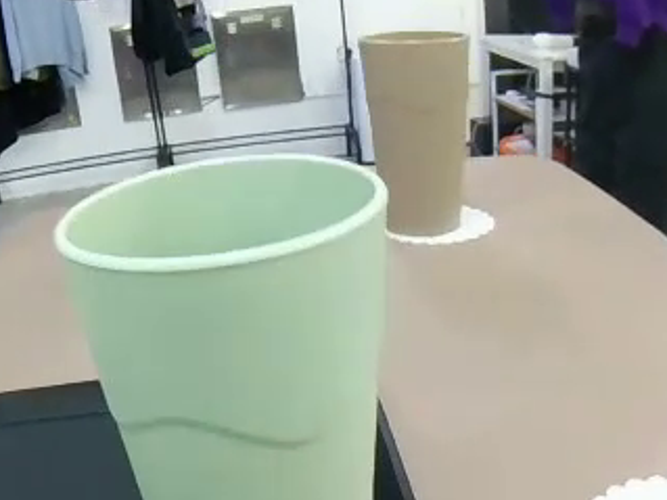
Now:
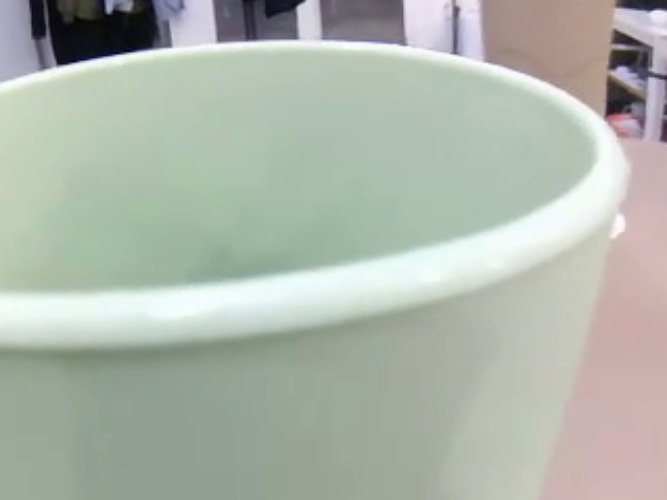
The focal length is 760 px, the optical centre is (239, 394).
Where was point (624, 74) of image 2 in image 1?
[513, 97]
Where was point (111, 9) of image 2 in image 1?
[19, 78]
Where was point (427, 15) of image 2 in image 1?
[321, 61]
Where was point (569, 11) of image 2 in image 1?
[429, 60]
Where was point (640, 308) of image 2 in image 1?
[503, 281]
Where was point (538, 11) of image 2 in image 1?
[404, 63]
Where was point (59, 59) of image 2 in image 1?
out of view
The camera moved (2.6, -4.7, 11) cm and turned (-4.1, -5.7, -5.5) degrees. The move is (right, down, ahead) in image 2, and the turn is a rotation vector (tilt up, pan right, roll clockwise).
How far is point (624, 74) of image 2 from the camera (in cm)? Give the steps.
Same point in image 1: (513, 97)
Lens distortion: too large to triangulate
Depth ≈ 252.3 cm
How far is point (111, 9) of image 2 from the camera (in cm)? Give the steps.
Same point in image 1: (19, 78)
Lens distortion: too large to triangulate
Depth ≈ 324.6 cm
